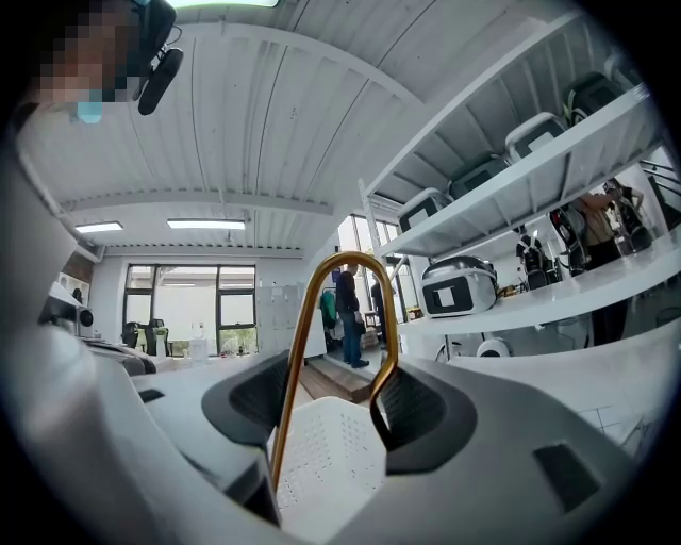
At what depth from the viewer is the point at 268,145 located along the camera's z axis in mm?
1326

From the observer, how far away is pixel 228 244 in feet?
9.985

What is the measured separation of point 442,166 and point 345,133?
113.0 cm

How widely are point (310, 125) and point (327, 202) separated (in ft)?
3.978

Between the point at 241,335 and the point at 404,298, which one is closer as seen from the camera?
the point at 241,335

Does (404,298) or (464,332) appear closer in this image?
(464,332)

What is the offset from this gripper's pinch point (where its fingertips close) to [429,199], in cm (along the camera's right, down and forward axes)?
(44.3, -40.5, 58.4)

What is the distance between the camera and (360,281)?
4.496m

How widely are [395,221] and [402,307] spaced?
3.062 meters

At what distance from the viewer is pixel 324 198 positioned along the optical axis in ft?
7.474

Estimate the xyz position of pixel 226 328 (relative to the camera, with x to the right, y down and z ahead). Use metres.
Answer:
(-2.503, 1.250, 2.976)

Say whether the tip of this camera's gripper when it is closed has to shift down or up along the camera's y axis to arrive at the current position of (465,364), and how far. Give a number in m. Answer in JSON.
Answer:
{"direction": "down", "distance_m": 0.524}

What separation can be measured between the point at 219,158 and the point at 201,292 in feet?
9.611

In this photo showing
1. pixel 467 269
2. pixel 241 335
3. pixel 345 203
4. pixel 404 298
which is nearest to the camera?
pixel 467 269

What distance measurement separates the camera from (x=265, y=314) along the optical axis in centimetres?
290.3

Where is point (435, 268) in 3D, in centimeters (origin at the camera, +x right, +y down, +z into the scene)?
(44.5, -1.2, 68.5)

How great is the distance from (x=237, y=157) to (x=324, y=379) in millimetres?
3170

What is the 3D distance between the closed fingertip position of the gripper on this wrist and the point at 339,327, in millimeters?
3563

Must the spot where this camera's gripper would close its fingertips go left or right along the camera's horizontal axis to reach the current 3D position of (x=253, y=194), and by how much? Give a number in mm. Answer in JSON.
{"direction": "left", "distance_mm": 1182}

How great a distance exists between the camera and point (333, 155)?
1611mm

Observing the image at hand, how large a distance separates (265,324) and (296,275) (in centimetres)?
134.7

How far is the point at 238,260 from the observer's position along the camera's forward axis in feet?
11.228

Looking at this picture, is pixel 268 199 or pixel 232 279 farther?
pixel 232 279

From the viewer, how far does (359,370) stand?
6.770ft

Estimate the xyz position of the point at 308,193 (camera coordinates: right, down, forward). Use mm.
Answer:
(-461, -1115, 2133)

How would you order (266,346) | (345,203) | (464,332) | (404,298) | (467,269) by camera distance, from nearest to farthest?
(464,332) < (467,269) < (345,203) < (266,346) < (404,298)

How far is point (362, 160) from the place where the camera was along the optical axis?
1701 mm
